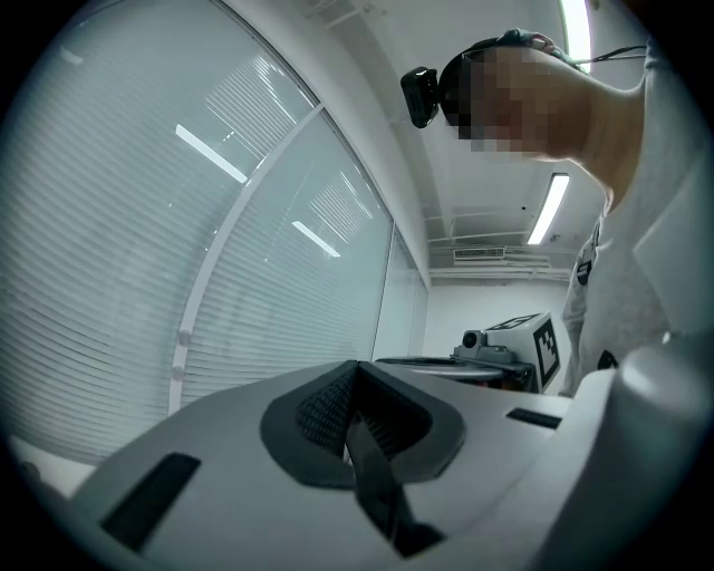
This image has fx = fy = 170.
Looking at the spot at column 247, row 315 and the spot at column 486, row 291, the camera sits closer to the spot at column 247, row 315.
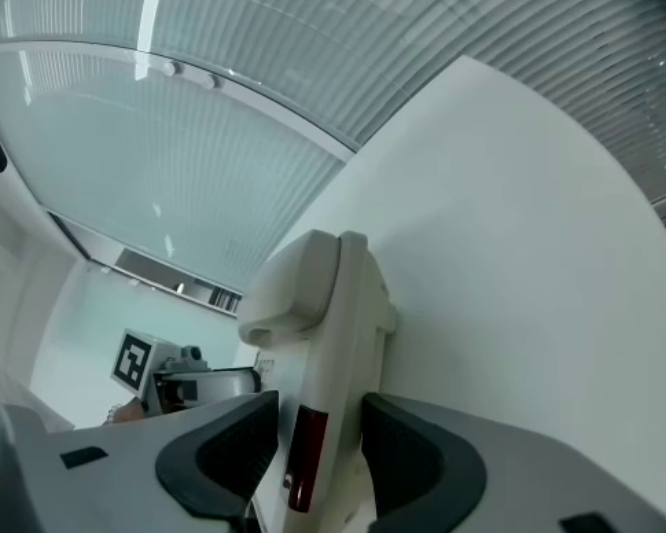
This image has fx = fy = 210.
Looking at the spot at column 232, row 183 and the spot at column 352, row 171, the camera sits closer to the spot at column 352, row 171.
